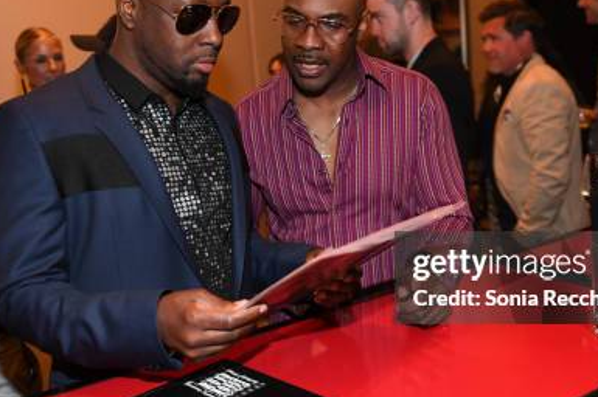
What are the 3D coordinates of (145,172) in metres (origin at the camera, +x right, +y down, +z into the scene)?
(-0.31, -0.05, 1.40)

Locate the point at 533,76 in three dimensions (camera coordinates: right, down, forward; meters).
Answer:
(1.07, -0.56, 3.17)

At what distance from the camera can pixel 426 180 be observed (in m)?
1.93

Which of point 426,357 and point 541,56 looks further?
point 541,56

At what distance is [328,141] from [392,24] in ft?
4.24

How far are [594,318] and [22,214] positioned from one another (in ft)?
3.70

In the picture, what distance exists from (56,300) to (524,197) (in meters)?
2.49

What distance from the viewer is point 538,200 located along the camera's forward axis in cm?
312

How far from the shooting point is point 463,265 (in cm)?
156

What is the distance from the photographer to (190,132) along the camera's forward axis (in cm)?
157

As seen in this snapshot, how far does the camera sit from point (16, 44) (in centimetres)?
335

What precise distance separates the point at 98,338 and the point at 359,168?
3.07 feet

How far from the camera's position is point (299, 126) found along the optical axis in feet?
6.44

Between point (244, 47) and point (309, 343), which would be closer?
point (309, 343)

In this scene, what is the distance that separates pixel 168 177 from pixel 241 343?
0.38m

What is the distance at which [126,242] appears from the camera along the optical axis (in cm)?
139

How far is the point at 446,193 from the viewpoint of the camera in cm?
189

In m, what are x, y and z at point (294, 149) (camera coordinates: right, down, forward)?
(-0.01, -0.14, 1.96)

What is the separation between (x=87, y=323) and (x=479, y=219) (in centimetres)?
333

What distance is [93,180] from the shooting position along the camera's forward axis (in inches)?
53.4

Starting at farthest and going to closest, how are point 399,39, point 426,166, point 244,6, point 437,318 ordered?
point 244,6 > point 399,39 > point 426,166 > point 437,318

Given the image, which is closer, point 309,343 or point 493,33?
point 309,343

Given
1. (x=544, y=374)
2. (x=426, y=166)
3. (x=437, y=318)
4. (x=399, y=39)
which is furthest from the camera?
(x=399, y=39)
